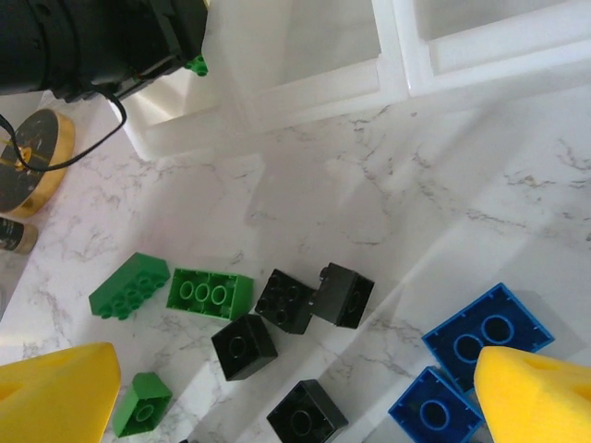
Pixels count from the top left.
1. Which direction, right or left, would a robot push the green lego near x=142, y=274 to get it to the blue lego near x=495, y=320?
right
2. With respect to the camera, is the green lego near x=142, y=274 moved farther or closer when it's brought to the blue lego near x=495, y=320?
closer
